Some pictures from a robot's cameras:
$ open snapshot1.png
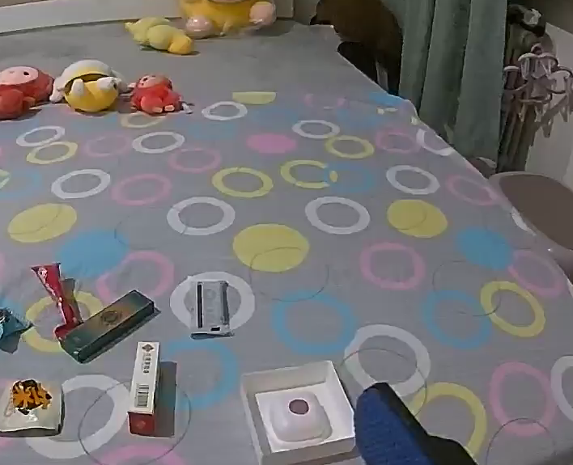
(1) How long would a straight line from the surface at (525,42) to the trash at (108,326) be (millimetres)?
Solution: 1281 mm
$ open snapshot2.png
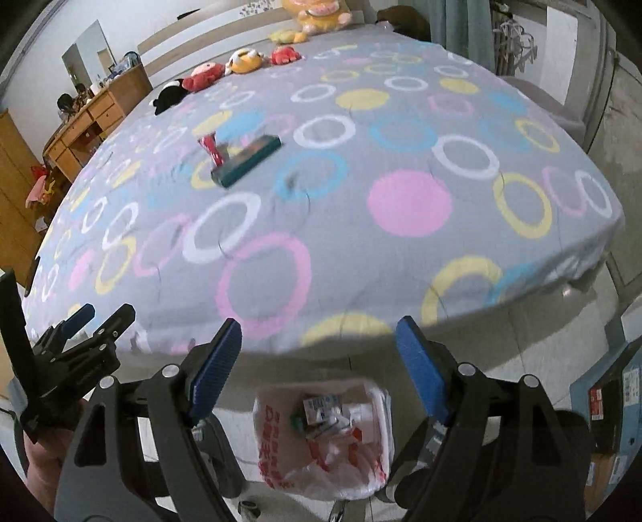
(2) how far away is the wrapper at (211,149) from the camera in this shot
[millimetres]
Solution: 350 mm
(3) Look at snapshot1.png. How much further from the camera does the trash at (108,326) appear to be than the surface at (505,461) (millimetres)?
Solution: 77 mm
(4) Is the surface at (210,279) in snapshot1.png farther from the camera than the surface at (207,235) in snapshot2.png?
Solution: yep
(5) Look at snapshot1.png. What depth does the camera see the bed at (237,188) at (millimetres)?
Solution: 844 mm
